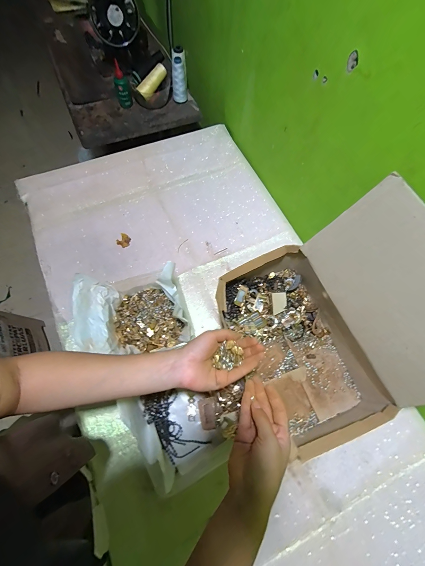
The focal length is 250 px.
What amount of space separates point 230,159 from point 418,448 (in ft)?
2.583

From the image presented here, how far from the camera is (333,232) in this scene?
451mm

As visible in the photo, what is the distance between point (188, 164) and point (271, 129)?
239 millimetres

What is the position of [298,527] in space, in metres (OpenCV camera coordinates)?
(0.146, 0.411, 0.424)

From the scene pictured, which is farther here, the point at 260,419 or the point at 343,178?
the point at 343,178

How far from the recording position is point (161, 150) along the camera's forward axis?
73.1cm

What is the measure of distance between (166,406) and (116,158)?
0.663 m

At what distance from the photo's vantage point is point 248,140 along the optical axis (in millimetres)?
704

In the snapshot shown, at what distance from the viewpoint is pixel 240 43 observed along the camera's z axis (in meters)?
0.570

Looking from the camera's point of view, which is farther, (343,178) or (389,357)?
(343,178)

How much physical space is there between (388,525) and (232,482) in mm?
361

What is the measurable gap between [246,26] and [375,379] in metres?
0.747

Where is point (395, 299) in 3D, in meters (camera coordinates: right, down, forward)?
(0.289, 0.026, 0.398)

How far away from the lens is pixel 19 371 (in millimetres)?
296

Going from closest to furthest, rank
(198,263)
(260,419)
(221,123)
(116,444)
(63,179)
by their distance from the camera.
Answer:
(260,419), (116,444), (198,263), (63,179), (221,123)

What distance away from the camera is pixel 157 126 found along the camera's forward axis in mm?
789

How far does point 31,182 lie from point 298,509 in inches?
36.84

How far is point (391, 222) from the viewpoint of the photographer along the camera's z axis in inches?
15.11

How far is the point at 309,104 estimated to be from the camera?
47.3cm

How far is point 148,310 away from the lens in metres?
0.504

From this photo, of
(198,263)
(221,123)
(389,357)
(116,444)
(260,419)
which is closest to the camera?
(260,419)

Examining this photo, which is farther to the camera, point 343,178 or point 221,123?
point 221,123

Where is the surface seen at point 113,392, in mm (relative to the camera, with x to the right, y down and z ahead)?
(-126, 140, 322)
